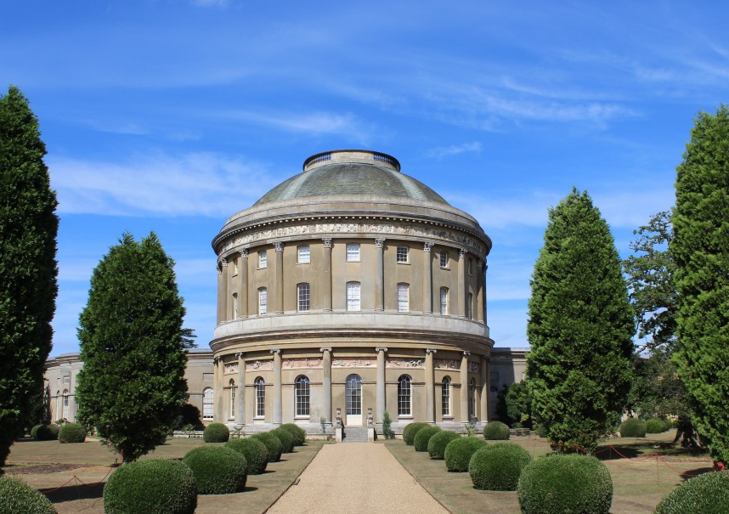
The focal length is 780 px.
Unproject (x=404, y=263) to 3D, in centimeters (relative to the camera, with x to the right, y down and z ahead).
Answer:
(267, 46, 5163)

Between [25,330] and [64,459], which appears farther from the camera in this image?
[64,459]

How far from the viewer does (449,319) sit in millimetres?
51288

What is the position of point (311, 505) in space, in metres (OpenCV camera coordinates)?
(-1.20, 5.63, 17.43)

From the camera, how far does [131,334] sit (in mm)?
23403

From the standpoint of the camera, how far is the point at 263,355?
50.3 metres

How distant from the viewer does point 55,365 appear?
7772 centimetres

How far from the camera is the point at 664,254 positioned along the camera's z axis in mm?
33155

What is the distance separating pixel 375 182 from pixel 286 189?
21.3ft

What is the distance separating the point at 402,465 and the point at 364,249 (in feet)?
79.2

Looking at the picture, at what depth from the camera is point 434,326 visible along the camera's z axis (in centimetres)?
5014

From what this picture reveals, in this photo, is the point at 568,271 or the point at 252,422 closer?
the point at 568,271

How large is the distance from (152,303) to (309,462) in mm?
10042

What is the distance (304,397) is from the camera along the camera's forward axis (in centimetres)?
4866

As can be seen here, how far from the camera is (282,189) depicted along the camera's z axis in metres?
56.8

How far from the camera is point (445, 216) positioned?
5293cm

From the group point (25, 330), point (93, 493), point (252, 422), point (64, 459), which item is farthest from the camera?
point (252, 422)

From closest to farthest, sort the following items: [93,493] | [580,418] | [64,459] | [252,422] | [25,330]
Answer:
1. [25,330]
2. [93,493]
3. [580,418]
4. [64,459]
5. [252,422]

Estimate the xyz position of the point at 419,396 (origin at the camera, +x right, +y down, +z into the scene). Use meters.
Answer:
(3.44, 8.76, 48.74)

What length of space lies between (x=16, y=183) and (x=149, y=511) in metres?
8.31

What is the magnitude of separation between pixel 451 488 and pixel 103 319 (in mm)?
11441

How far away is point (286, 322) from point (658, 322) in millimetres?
23914

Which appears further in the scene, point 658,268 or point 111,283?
point 658,268
